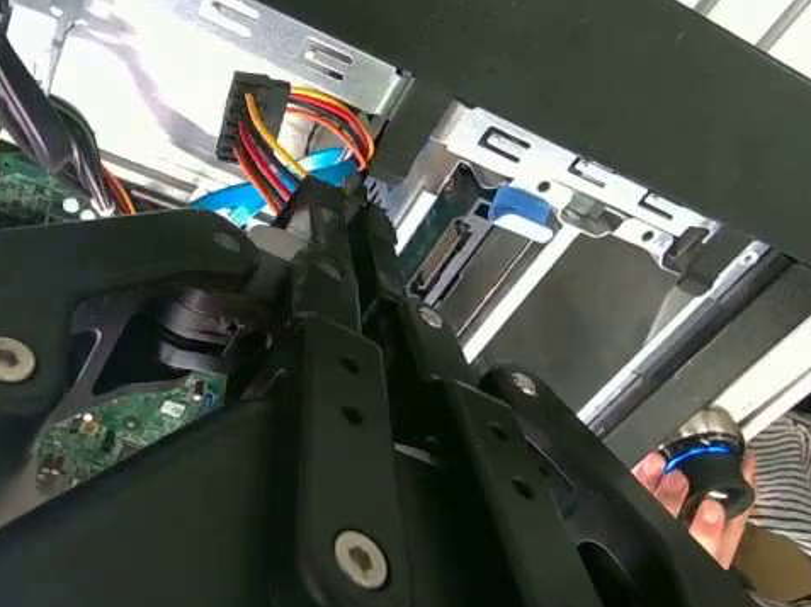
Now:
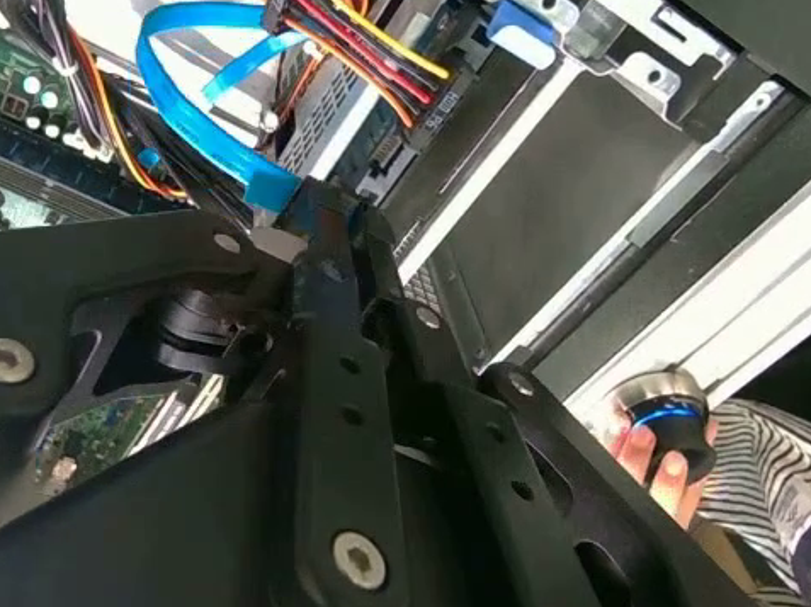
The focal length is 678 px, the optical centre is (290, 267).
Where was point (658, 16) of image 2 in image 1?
[645, 200]
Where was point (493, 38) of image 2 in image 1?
[492, 219]
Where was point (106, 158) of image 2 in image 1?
hidden
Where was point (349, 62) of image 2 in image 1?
hidden
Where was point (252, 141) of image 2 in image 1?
hidden
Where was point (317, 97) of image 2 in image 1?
hidden
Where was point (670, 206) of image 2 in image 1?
[672, 344]
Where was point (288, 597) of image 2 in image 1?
on the gripper
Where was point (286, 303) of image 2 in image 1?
on the gripper
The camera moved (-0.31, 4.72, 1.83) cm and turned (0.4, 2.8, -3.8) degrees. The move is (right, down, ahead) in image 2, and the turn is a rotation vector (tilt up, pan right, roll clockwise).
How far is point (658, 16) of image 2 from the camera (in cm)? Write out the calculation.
In image 1: (645, 200)
Lens distortion: small
Corrected for the turn = (645, 200) rotated by (-0.4, -2.8, 3.8) degrees = (607, 228)
Shift in y = 228 − 16 = 212 px
Pixels from centre = 228 − 267 = -39 px
Depth = (focal length × move down − pixels from centre × move ahead) / shift = (678 × 4.72 − (-39) × 1.83) / 212 = (3200.16 − (-71.37)) / 212 = 3271.53 / 212 = 15.4 cm
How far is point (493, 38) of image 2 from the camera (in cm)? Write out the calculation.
In image 1: (492, 219)
Lens distortion: small
Corrected for the turn = (492, 219) rotated by (-0.4, -2.8, 3.8) degrees = (459, 237)
Shift in y = 237 − 38 = 199 px
Pixels from centre = 237 − 267 = -30 px
Depth = (focal length × move down − pixels from centre × move ahead) / shift = (678 × 4.72 − (-30) × 1.83) / 199 = (3200.16 − (-54.9)) / 199 = 3255.06 / 199 = 16.4 cm
